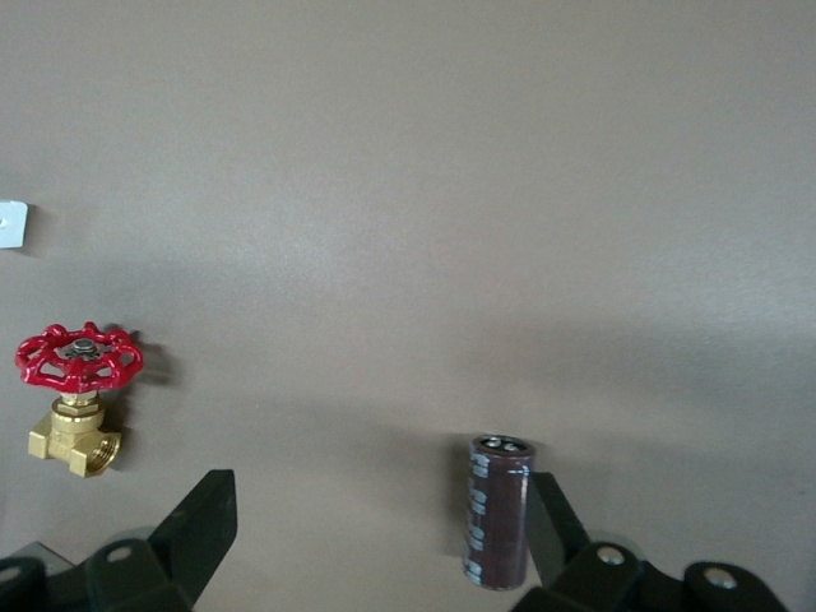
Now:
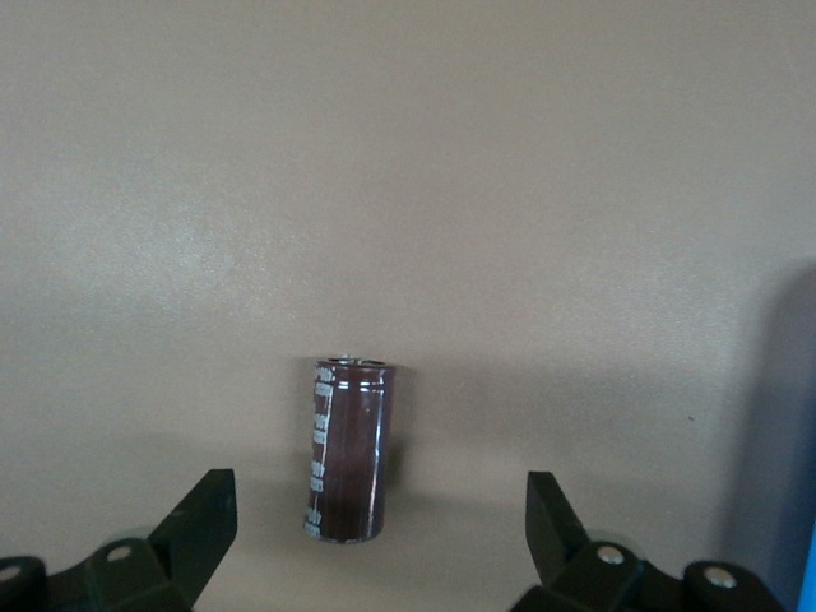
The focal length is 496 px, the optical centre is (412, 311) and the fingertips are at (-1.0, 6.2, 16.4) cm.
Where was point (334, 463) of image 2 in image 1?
[491, 529]
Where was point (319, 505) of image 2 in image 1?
[479, 560]
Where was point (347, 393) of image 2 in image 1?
[499, 475]
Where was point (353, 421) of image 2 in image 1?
[505, 497]
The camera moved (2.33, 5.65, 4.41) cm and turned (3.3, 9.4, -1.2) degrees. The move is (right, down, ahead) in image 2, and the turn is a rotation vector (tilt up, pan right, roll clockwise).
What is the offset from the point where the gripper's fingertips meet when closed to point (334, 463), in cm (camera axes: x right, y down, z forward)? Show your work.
Match in image 1: (491, 529)
Lens distortion: small
Without the rotation = (491, 529) rotated by (-3.3, -9.4, 1.2) degrees = (405, 562)
Shift in y = 562 - 463 = 99 px
Pixels from centre = 562 - 311 = 251 px
Depth = (focal length × move down - pixels from centre × move ahead) / shift = (496 × 5.65 - 251 × 4.41) / 99 = (2802.4 - 1106.91) / 99 = 1695.49 / 99 = 17.1 cm
Right of the camera = (x - centre x) × depth / focal length = (334 - 412) × 17.1 / 496 = -2.7 cm
Down from the camera = (y - centre y) × depth / focal length = (463 - 311) × 17.1 / 496 = 5.2 cm
Offset = (right, down, depth) - fingertips = (-2.7, 5.2, 17.1) - (-1.0, 6.2, 16.4) = (-1.7, -1.0, 0.7) cm
Between the fingers? maybe
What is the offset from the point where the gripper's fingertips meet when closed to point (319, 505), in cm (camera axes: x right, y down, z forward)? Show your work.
Match in image 1: (479, 560)
Lens distortion: small
Without the rotation = (479, 560) rotated by (-3.3, -9.4, 1.2) degrees = (392, 595)
Shift in y = 595 - 505 = 90 px
Pixels from centre = 595 - 311 = 284 px
Depth = (focal length × move down - pixels from centre × move ahead) / shift = (496 × 5.65 - 284 × 4.41) / 90 = (2802.4 - 1252.44) / 90 = 1549.96 / 90 = 17.2 cm
Right of the camera = (x - centre x) × depth / focal length = (319 - 412) × 17.2 / 496 = -3.2 cm
Down from the camera = (y - centre y) × depth / focal length = (505 - 311) × 17.2 / 496 = 6.7 cm
Offset = (right, down, depth) - fingertips = (-3.2, 6.7, 17.2) - (-1.0, 6.2, 16.4) = (-2.2, 0.5, 0.8) cm
Between the fingers? maybe
